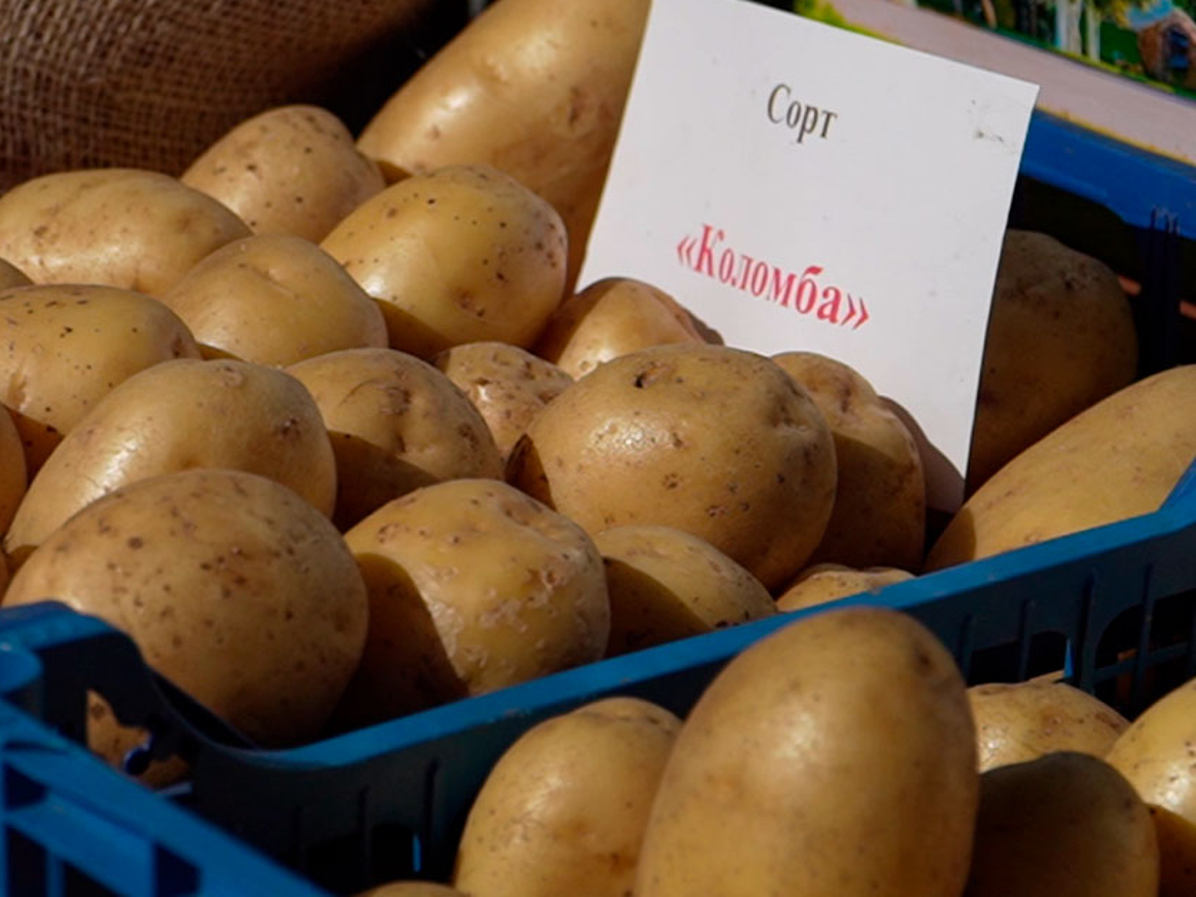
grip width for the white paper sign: 9.7cm
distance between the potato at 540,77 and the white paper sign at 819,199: 13.6cm
